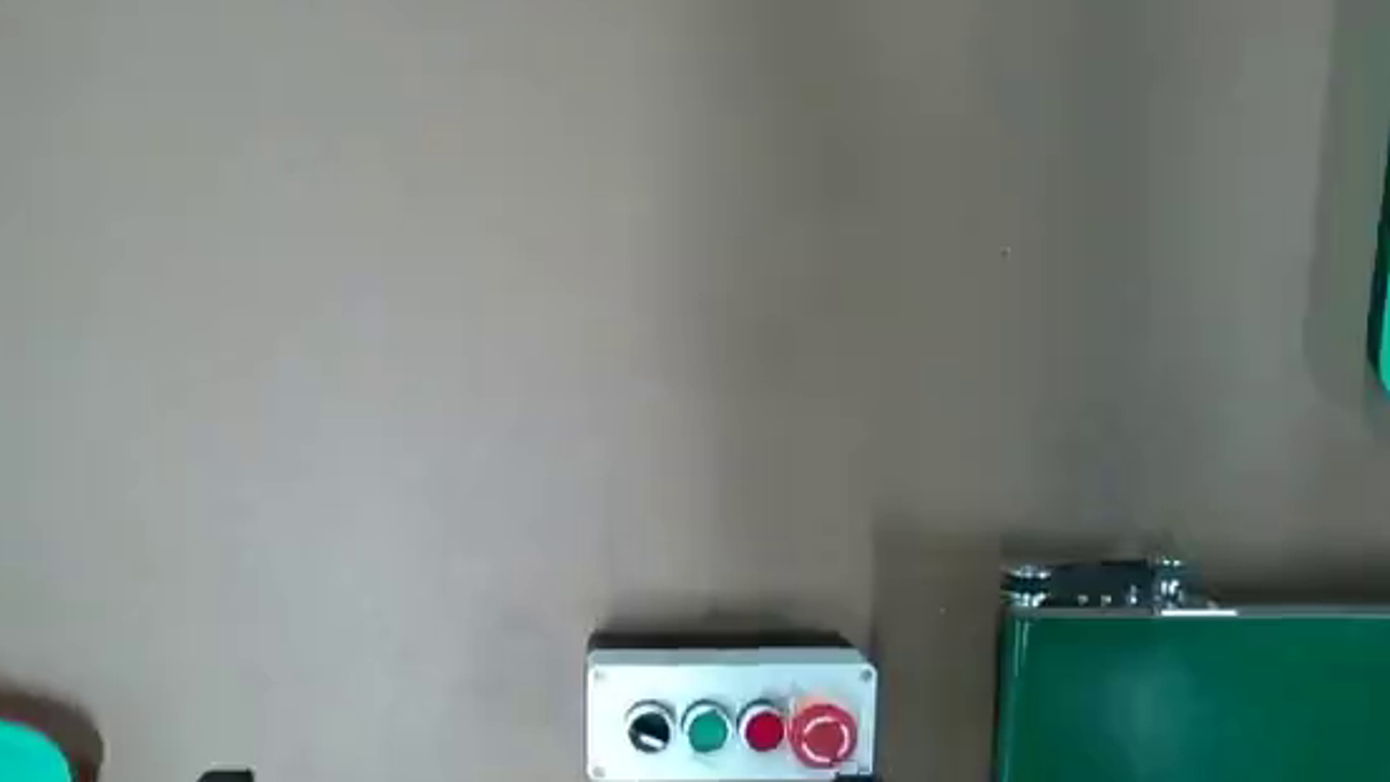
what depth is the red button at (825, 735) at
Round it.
56cm
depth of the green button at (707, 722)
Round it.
56cm
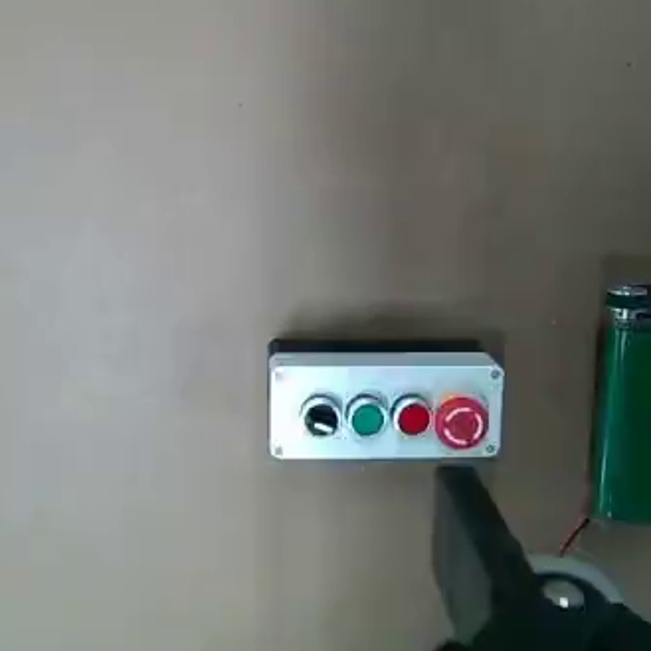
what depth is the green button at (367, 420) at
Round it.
55cm
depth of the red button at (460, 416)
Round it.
55cm
